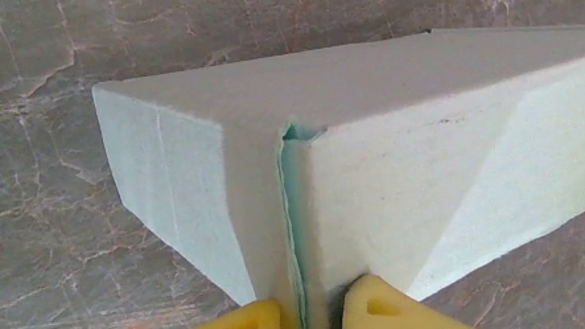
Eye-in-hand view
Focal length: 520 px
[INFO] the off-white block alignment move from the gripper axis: 2.7cm to the right / 2.6cm up
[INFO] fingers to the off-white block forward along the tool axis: 1.6cm
